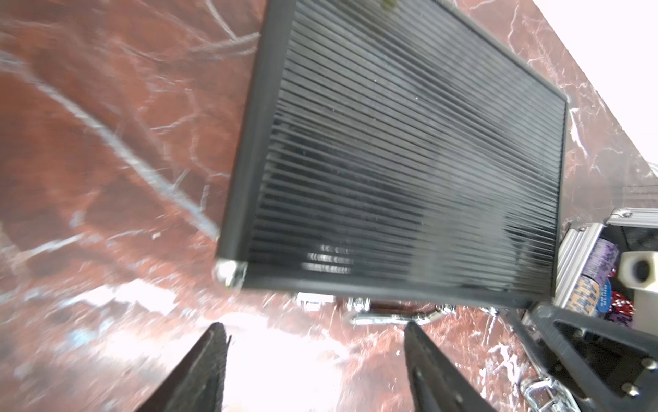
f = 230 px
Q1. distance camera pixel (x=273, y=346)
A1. 178mm.

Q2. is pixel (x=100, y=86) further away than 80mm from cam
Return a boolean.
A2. True

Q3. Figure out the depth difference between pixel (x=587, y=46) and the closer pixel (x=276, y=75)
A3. 256mm.

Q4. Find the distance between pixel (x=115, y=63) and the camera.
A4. 140mm.

